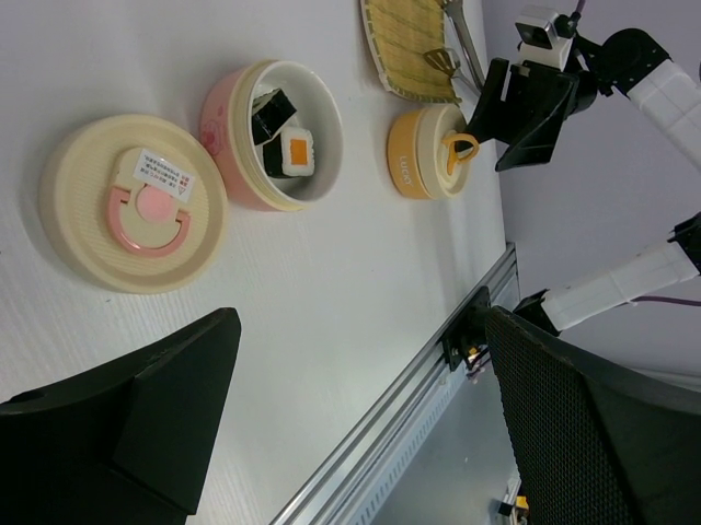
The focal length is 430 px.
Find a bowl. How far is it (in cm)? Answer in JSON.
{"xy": [225, 125], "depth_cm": 29.5}
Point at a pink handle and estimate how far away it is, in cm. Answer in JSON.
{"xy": [121, 197], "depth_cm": 25.9}
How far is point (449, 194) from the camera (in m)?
0.536
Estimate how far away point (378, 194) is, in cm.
52.0
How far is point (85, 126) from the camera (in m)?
0.249
